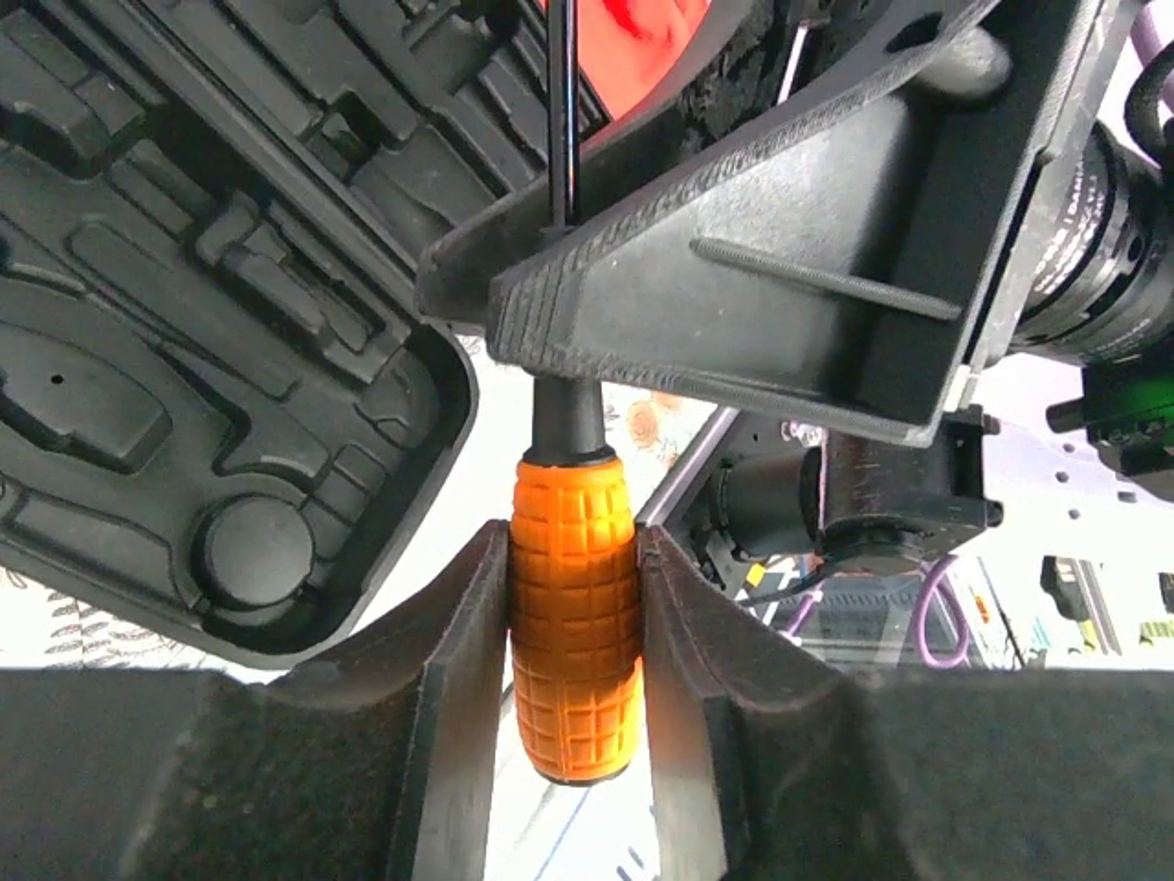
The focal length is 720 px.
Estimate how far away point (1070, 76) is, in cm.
11.9
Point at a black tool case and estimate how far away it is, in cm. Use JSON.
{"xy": [239, 413], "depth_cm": 23.8}
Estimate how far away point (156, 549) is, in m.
0.205
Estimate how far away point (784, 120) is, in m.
0.113
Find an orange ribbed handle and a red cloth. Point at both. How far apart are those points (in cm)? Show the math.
Orange ribbed handle: pixel (573, 531), depth ≈ 12.7 cm
Red cloth: pixel (633, 41), depth ≈ 42.4 cm
Offset across the image ≈ 26.1 cm
Depth offset = 42.4 − 12.7 = 29.7 cm
Straight-line distance = √(offset across the image² + depth offset²) = √(26.1² + 29.7²) = 39.5 cm
